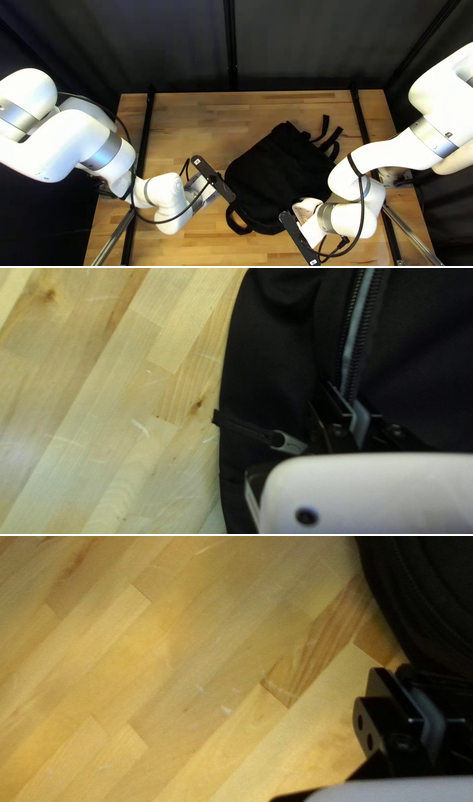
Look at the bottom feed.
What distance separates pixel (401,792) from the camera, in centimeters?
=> around 7.8 cm
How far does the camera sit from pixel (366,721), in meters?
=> around 0.138 m
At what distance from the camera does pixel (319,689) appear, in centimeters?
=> around 25.4 cm
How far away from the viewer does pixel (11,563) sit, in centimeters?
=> around 37.0 cm
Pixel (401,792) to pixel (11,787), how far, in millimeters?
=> around 311 mm
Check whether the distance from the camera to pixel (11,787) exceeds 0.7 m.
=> nope
